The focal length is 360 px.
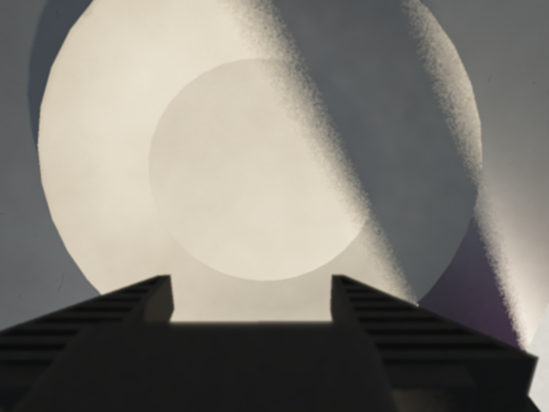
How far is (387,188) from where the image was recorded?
222 mm

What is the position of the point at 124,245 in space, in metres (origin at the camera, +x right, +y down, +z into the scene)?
(-0.095, 0.025, 0.232)

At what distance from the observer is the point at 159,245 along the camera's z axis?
0.781 feet

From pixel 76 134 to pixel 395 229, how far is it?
196 millimetres

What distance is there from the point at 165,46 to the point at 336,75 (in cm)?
9.4

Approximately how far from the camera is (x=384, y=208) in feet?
0.741

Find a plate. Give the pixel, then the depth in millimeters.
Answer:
(260, 142), 217 millimeters

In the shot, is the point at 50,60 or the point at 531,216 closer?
the point at 50,60

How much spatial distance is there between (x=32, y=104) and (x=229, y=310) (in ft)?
0.577

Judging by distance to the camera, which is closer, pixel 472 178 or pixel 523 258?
pixel 472 178

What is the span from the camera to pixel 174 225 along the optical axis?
9.31 inches

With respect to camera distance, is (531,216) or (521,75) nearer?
(521,75)

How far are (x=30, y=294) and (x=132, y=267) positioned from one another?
0.297ft

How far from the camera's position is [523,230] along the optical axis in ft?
0.772

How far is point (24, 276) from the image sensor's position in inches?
10.13

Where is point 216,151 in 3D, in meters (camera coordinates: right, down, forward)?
(-0.035, -0.033, 0.219)

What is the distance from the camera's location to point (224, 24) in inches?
7.50

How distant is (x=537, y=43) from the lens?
0.648 feet
